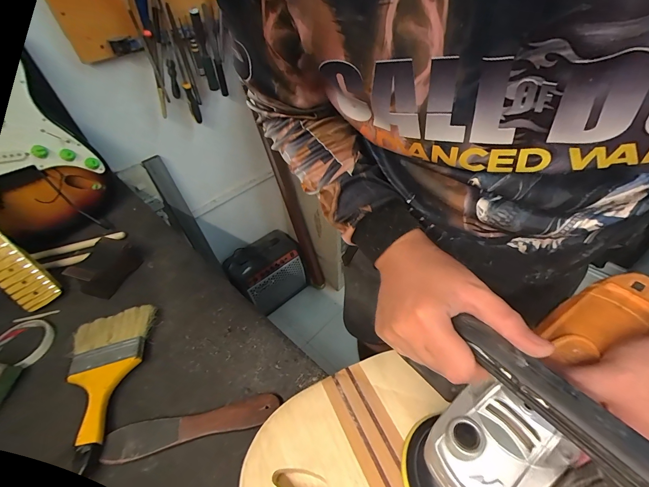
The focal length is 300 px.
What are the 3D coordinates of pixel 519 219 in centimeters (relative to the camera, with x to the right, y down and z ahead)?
(17.2, -2.1, 26.6)

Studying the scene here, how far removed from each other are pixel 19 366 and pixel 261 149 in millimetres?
930

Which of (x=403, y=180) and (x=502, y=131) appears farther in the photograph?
(x=403, y=180)

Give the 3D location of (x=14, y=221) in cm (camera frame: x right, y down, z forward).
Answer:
(-58.2, -4.1, 56.9)

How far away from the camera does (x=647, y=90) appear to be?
0.518 ft

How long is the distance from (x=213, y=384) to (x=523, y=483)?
371mm

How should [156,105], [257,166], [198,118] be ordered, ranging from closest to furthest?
1. [156,105]
2. [198,118]
3. [257,166]

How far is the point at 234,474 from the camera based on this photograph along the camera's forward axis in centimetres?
36.1

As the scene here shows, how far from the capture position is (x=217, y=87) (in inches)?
35.37

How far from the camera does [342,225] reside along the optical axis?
1.145 ft

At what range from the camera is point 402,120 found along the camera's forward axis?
21.9cm

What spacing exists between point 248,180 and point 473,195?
3.452 ft

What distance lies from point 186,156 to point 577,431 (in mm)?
1028

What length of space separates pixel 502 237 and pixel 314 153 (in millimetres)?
216

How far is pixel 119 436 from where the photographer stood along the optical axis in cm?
38.2

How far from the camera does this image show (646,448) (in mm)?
171

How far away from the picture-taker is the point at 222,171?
1.10 m

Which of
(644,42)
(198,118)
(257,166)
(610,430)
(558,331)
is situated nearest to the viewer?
(644,42)

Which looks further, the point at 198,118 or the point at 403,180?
the point at 198,118

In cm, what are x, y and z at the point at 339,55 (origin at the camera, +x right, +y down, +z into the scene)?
(1.0, -12.7, 20.3)

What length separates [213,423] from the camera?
391mm

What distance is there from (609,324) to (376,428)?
262 millimetres

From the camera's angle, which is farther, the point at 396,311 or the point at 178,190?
the point at 178,190
